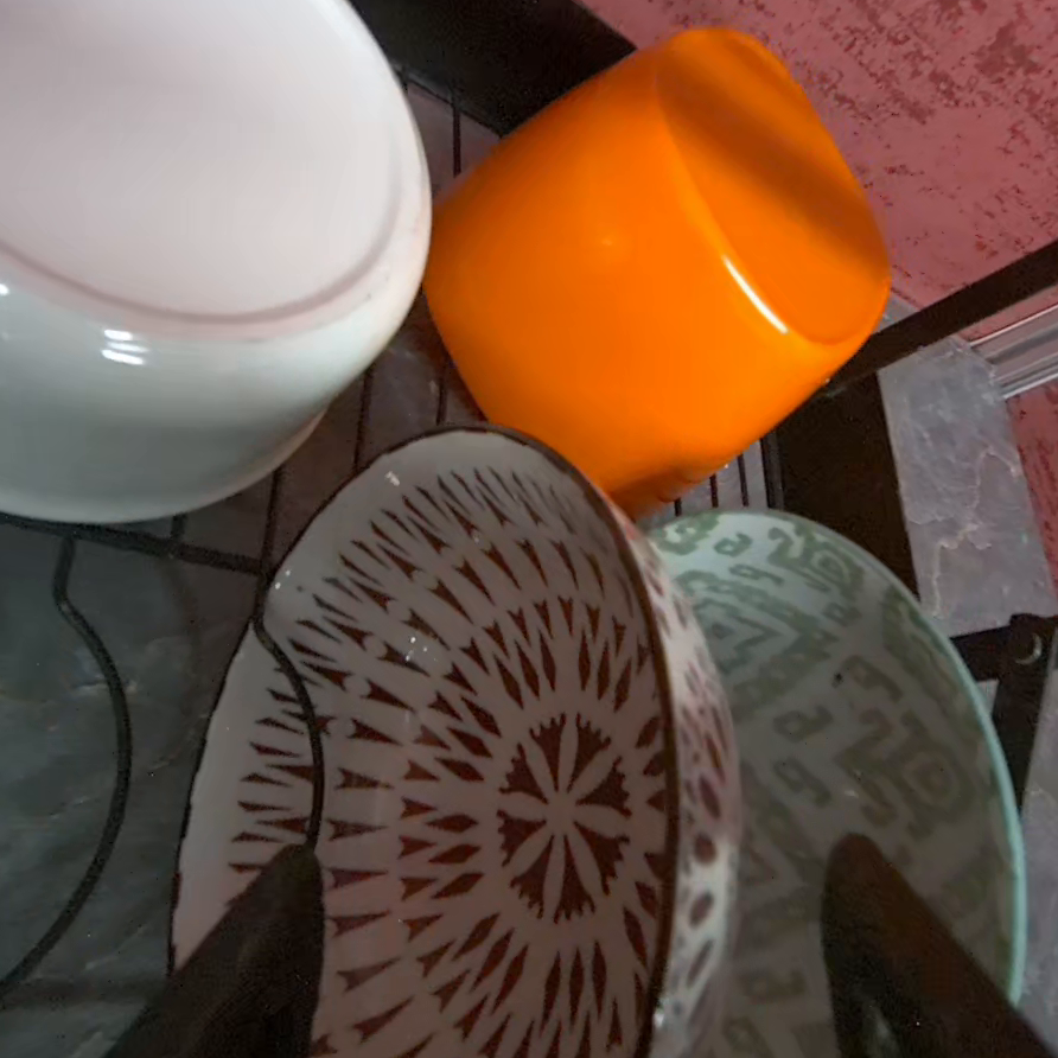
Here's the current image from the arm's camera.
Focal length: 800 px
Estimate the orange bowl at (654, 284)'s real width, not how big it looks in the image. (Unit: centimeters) 11.8 cm
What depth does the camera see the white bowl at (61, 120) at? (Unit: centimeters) 11.4 cm
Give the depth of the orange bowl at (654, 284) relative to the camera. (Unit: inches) 7.2 in
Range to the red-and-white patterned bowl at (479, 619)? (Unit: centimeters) 16.4 cm
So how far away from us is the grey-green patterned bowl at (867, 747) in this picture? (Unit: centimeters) 17.9 cm
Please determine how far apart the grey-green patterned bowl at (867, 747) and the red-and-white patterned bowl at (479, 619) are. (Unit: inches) 3.6 in
